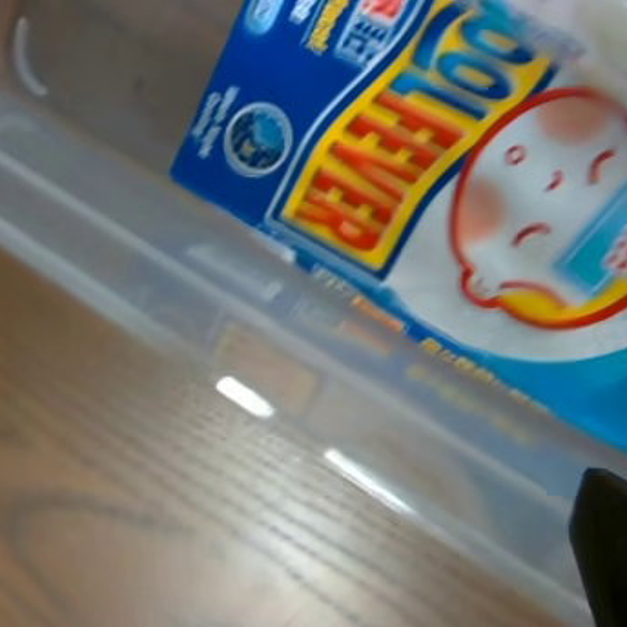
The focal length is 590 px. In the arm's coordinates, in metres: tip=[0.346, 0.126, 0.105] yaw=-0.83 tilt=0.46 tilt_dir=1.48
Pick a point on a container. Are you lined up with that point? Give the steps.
Container: at (11, 81)
Spot straight below the gripper: (387, 367)
Error right in the picture ≈ -0.156 m
Error up in the picture ≈ 0.109 m
Picture right, in the arm's axes = (cos(yaw), sin(yaw)) = (cos(-0.83), sin(-0.83)) = (0.675, -0.738)
Picture up, in the arm's axes = (-sin(yaw), cos(yaw)) = (0.738, 0.675)
Move = error right × picture right + error up × picture up = -0.156 × (0.675, -0.738) + 0.109 × (0.738, 0.675) = (-0.025, 0.189) m
New position = tip + move = (0.346, 0.126) + (-0.025, 0.189) = (0.321, 0.315) m
Length of the move = √((-0.025)² + 0.189²) = 0.191 m
Lined up (within 0.02 m)? 0.191 ≥ 0.02, so no
